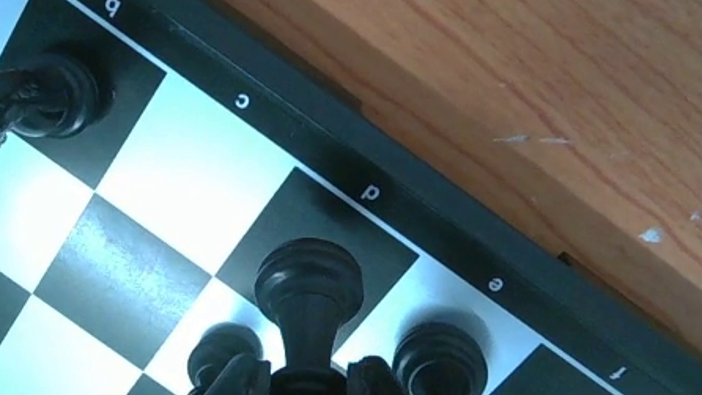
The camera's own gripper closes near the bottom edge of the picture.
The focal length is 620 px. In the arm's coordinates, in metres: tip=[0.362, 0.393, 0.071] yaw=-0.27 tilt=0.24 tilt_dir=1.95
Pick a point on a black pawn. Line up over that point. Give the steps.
Black pawn: pixel (439, 367)
Spot straight below the gripper: (312, 389)
Gap right in the picture ≈ 0.021 m
Gap up in the picture ≈ -0.013 m (as if seen from straight overhead; perspective puts the point's pixel above the landing spot)
Picture right, in the arm's axes = (cos(yaw), sin(yaw)) = (cos(-0.27), sin(-0.27)) = (0.964, -0.267)
Picture up, in the arm's axes = (-sin(yaw), cos(yaw)) = (0.267, 0.964)
Move = gap right · picture right + gap up · picture up = 0.021 · (0.964, -0.267) + (-0.013) · (0.267, 0.964) = (0.017, -0.018) m
Goal = tip + move = (0.362, 0.393) + (0.017, -0.018) = (0.379, 0.375) m
Distance to move = √(0.017² + (-0.018)²) = 0.025 m
Lined up to begin with (within 0.02 m)? 0.025 ≥ 0.02, so no
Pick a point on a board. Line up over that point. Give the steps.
Board: pixel (10, 304)
Spot straight below the gripper: (312, 389)
Gap right in the picture ≈ -0.077 m
Gap up in the picture ≈ -0.011 m (as if seen from straight overhead; perspective puts the point's pixel above the landing spot)
Picture right, in the arm's axes = (cos(yaw), sin(yaw)) = (cos(-0.27), sin(-0.27)) = (0.964, -0.267)
Picture up, in the arm's axes = (-sin(yaw), cos(yaw)) = (0.267, 0.964)
Move = gap right · picture right + gap up · picture up = -0.077 · (0.964, -0.267) + (-0.011) · (0.267, 0.964) = (-0.077, 0.010) m
Goal = tip + move = (0.362, 0.393) + (-0.077, 0.010) = (0.285, 0.403) m
Distance to move = √((-0.077)² + 0.010²) = 0.078 m
Lined up to begin with (within 0.02 m)? 0.078 ≥ 0.02, so no
